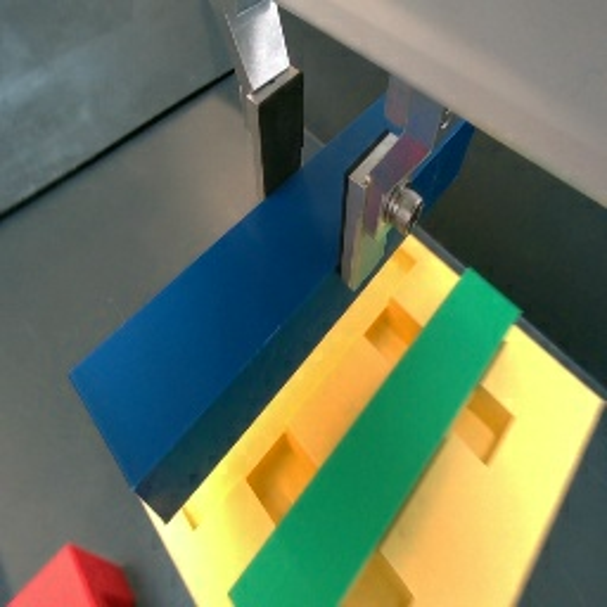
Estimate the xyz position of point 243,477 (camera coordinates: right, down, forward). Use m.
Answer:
(-0.030, 0.074, 0.209)

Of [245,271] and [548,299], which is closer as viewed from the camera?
[245,271]

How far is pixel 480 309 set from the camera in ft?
0.739

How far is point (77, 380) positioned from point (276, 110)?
98mm

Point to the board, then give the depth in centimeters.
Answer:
[276,475], 23.7 centimeters

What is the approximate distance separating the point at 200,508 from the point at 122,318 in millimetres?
164

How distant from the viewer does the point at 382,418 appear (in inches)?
7.68

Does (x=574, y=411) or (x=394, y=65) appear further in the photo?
(x=574, y=411)

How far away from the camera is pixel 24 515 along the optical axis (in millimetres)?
250

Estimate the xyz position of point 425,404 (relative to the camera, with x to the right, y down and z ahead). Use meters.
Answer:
(0.069, 0.041, 0.198)

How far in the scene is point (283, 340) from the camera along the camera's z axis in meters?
0.132

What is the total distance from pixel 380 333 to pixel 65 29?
40.2cm

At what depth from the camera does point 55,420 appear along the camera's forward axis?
278 mm

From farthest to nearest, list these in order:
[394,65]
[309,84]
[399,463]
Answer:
[309,84] > [399,463] > [394,65]

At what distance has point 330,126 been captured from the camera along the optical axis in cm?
40.6

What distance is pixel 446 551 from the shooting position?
0.192 m

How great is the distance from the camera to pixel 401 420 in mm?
194

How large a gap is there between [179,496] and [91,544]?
0.166m
